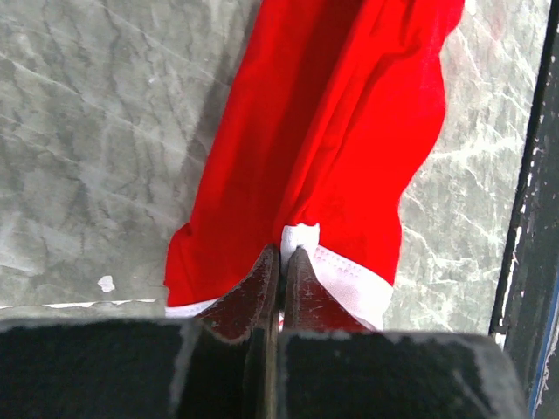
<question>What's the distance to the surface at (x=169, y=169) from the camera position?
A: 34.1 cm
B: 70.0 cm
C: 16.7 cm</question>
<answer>C</answer>
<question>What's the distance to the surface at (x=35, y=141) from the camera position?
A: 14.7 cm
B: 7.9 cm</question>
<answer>A</answer>
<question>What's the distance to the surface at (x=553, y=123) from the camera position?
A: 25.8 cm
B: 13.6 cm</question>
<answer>A</answer>
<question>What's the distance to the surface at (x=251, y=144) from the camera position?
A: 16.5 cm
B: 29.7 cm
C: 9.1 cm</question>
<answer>A</answer>
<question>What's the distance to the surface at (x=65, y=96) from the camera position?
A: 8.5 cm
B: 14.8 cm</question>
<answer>B</answer>
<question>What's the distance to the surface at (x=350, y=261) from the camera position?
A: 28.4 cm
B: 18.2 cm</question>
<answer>B</answer>
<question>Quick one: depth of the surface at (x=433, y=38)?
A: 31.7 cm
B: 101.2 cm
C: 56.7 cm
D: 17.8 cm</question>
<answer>D</answer>
